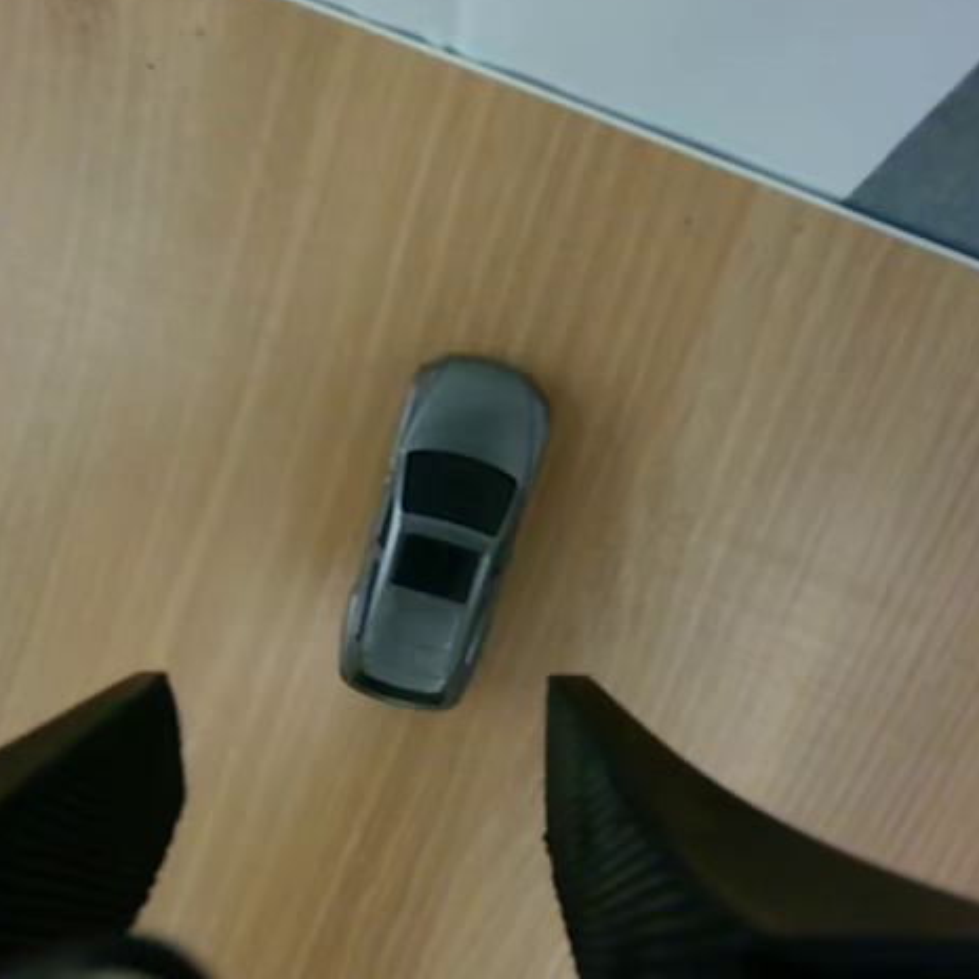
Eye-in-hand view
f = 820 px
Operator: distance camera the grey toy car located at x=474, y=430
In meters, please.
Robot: around 0.143 meters
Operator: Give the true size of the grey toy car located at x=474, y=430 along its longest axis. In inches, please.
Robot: around 2.6 inches
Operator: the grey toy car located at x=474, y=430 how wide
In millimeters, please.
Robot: around 25 millimeters
